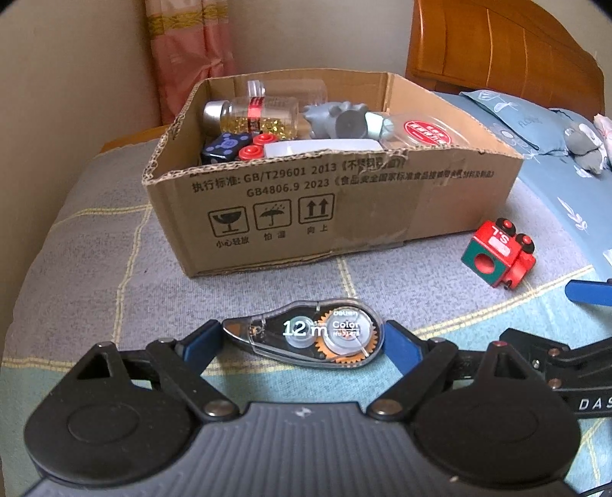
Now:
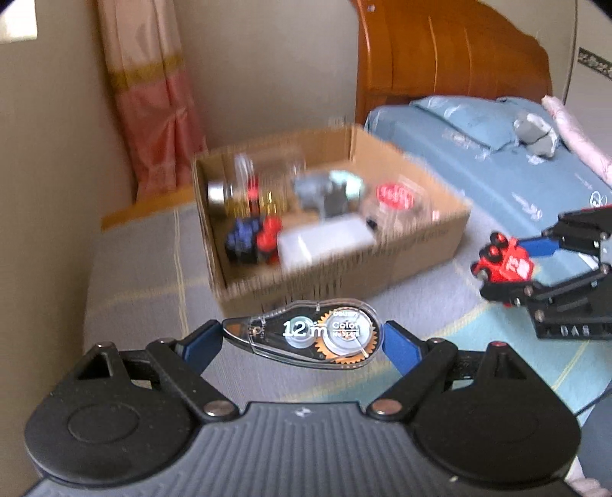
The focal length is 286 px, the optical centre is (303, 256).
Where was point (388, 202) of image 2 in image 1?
[418, 136]
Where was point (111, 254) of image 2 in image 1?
[96, 173]
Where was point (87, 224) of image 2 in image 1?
[92, 152]
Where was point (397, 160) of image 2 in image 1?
[435, 103]
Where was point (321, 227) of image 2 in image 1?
[323, 142]
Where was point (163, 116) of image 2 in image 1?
[197, 65]
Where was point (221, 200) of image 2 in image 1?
[217, 117]
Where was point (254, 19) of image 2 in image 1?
out of view
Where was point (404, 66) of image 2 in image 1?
[457, 55]
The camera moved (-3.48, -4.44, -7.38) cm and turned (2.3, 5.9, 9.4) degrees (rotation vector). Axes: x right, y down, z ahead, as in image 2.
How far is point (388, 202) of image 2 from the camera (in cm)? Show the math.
In image 1: (418, 136)
Lens distortion: too large to triangulate
Depth ≈ 28.8 cm
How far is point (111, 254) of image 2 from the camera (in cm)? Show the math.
In image 1: (96, 173)
Lens distortion: too large to triangulate
Depth ≈ 31.9 cm
